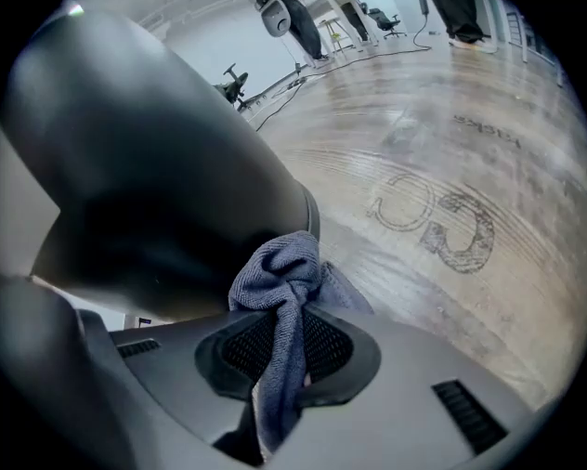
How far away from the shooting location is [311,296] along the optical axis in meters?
0.103

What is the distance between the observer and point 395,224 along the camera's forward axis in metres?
0.102

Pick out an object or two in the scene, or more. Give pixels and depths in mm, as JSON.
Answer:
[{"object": "blue-grey terry cloth", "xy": [279, 276], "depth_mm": 98}]

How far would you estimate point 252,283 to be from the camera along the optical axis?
0.093 meters

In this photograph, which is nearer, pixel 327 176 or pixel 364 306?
pixel 364 306

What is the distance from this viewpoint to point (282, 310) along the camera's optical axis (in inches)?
3.60

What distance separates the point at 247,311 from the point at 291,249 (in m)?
0.053

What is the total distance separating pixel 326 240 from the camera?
133 mm

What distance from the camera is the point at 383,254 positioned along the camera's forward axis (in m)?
0.099

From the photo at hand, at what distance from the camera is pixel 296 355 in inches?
3.59

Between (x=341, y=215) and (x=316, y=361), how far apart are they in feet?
0.405

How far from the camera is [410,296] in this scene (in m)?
0.077

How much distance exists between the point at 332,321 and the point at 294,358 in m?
0.057

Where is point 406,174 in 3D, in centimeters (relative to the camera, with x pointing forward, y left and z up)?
(11.1, -11.1, 5.9)

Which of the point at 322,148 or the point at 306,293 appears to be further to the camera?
the point at 322,148

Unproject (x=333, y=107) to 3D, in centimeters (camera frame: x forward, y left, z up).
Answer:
(25.5, -9.6, 29.7)

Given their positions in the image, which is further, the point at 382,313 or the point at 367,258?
the point at 367,258

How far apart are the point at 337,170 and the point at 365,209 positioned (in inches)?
2.75
